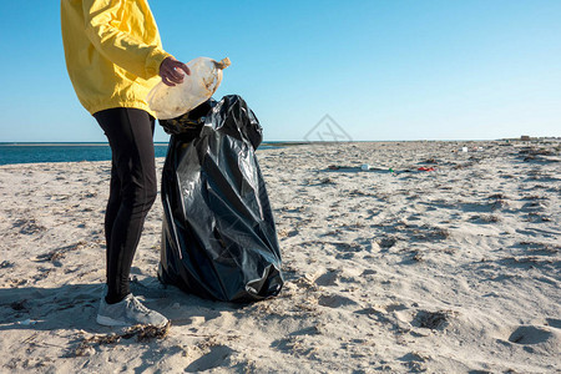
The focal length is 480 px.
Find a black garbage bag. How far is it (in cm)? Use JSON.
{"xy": [218, 207], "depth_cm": 196.7}
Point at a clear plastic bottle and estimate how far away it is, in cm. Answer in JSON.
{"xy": [187, 89], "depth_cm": 173.7}
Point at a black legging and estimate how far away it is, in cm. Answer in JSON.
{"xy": [126, 190], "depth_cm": 170.9}
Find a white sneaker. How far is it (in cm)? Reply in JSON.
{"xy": [127, 313], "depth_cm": 175.8}
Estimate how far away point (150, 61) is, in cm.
150.8
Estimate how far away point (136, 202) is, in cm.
172.2
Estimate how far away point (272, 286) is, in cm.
198.4
